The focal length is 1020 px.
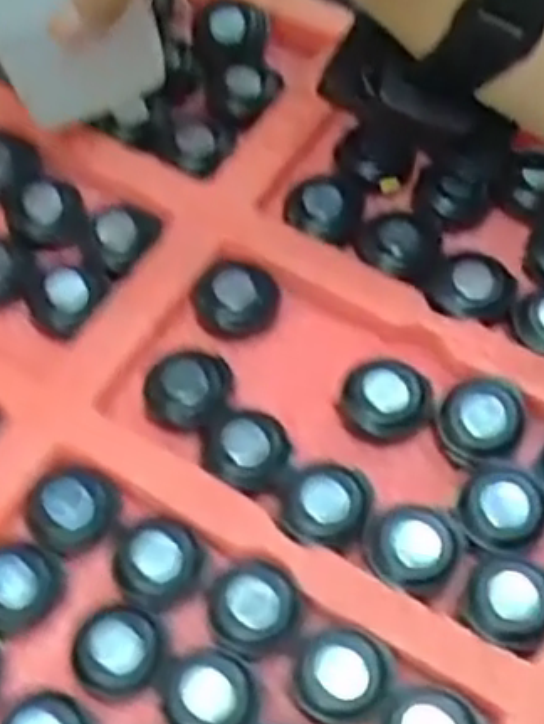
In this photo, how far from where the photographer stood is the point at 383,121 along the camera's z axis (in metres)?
0.363

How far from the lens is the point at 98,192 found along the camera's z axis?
1.301 ft

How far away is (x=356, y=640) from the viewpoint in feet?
0.992

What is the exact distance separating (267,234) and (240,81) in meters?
0.075

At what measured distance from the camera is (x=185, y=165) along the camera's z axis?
39.8 centimetres

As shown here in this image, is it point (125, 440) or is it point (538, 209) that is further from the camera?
point (538, 209)

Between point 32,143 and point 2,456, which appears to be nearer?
point 2,456

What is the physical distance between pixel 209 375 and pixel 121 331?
37mm

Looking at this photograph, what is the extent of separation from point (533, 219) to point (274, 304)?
3.99 inches

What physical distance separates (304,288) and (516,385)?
0.080m

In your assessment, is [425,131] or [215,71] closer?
[425,131]

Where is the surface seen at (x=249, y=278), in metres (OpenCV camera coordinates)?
(-0.008, -0.029, 0.365)

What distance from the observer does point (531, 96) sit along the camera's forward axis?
1.103 ft

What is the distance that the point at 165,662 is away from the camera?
0.971ft

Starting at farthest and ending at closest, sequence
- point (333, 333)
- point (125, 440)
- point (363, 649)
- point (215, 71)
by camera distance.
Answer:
point (215, 71) → point (333, 333) → point (125, 440) → point (363, 649)

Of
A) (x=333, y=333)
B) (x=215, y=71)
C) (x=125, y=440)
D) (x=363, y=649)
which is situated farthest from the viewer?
(x=215, y=71)

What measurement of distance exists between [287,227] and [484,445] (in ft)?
0.349

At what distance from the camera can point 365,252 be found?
14.69 inches

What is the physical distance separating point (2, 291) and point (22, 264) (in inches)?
0.49

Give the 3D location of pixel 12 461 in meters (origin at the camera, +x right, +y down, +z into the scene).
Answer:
(-0.085, 0.032, 0.329)

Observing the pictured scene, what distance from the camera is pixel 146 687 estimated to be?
0.294 metres

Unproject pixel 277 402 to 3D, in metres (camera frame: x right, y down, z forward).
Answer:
(0.002, 0.014, 0.350)

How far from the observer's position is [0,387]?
34.2 cm
